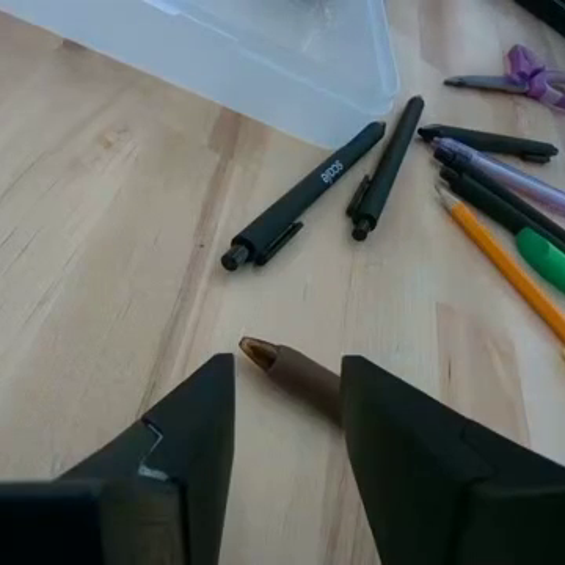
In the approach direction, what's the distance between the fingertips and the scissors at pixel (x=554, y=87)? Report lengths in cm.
I'd say 34.7 cm.
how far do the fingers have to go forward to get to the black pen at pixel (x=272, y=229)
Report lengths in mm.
Around 73 mm forward.
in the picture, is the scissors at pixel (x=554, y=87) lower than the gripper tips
No.
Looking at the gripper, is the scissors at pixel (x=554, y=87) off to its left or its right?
From what I can see, right.
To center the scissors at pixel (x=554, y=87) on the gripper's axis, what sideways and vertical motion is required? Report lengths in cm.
Move the gripper 24.4 cm right and 7.0 cm up.
